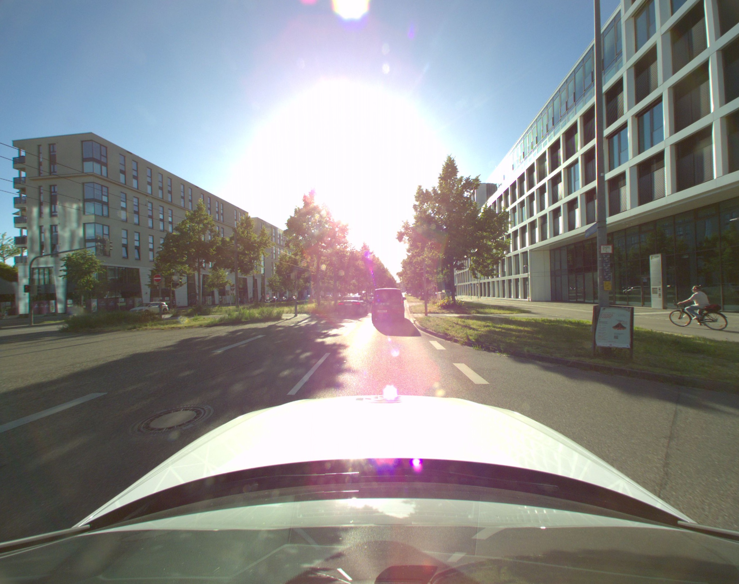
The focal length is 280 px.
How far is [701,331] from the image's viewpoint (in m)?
10.3

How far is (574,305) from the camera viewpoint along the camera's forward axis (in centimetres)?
2435

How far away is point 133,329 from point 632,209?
30.8 m

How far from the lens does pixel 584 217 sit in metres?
24.6

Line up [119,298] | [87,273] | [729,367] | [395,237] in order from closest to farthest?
[729,367] → [395,237] → [87,273] → [119,298]

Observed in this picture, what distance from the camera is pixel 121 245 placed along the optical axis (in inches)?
1692

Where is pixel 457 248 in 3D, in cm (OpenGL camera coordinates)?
(561, 277, -1872)

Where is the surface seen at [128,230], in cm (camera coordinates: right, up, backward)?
(-3908, 936, -4381)

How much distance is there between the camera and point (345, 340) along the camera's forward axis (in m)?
8.96

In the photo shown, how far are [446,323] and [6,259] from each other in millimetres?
73902

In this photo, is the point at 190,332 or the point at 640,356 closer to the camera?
the point at 640,356

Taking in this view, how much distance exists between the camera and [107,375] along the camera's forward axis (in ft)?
17.5

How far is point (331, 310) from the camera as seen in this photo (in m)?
22.6

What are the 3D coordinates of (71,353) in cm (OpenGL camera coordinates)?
(-810, -167, -740)

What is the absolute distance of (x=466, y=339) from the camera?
8.62m

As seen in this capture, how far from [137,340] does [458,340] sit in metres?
10.9

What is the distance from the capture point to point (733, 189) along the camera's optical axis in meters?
14.2

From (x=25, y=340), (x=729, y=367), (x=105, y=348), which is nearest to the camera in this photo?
(x=729, y=367)

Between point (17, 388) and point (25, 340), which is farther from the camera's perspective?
point (25, 340)

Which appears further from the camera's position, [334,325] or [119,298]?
[119,298]

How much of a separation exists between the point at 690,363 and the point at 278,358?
27.9ft

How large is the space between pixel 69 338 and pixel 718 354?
2028cm

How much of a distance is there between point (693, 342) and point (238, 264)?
34.6m
